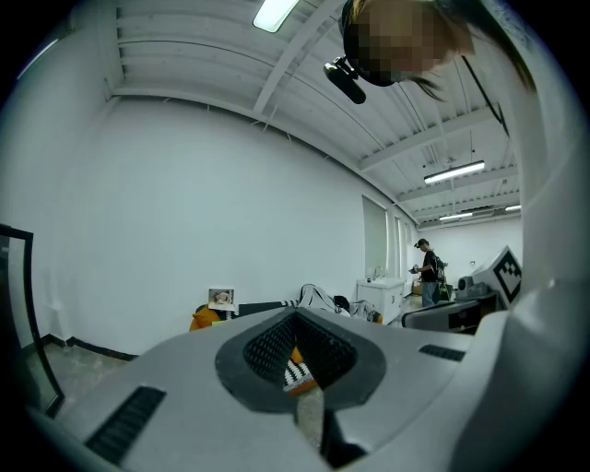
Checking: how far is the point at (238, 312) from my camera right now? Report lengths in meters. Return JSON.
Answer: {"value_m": 1.07}
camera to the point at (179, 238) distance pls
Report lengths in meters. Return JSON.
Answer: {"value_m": 0.98}
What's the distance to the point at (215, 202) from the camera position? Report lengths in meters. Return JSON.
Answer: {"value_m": 1.16}
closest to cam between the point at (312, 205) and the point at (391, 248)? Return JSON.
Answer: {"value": "point at (312, 205)"}
